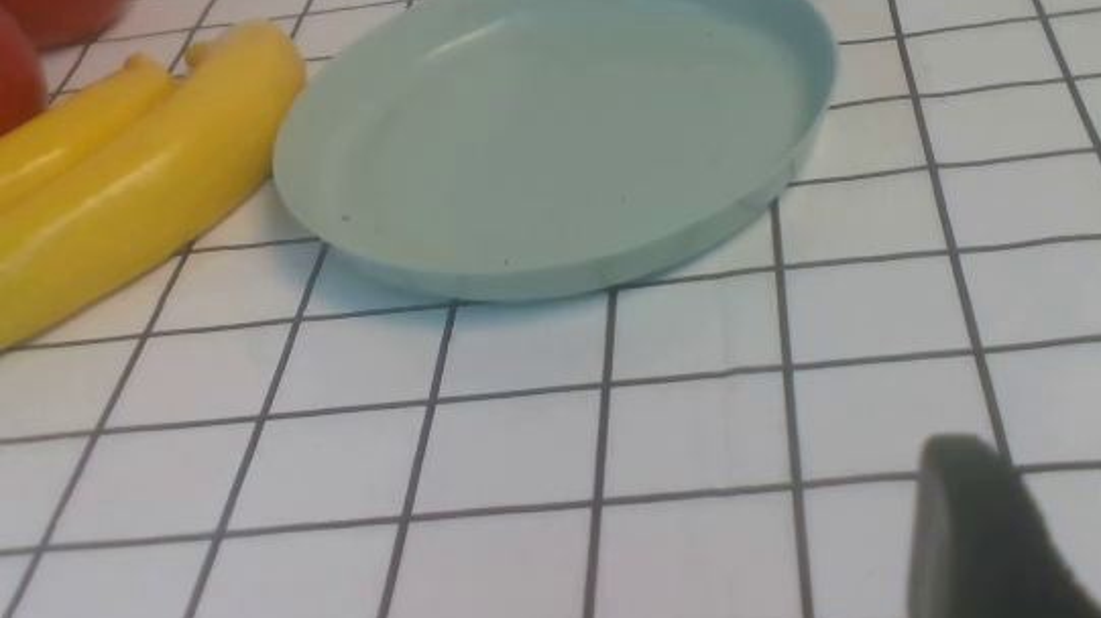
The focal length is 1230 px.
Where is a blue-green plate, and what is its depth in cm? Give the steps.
Pixel: (560, 120)
Edges: (284, 200), (836, 58)
Size in the image = sqrt((836 - 284)^2 + (200 - 58)^2) = 570 px
Real size ≈ 18.9 cm
Depth = focal length * real size / size in the image = 1230 * 18.9 / 570 = 40.8 cm
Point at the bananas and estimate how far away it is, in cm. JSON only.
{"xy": [123, 181], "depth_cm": 39.8}
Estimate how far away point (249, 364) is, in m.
0.37
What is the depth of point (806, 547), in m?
0.29
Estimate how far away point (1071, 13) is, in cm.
44.4
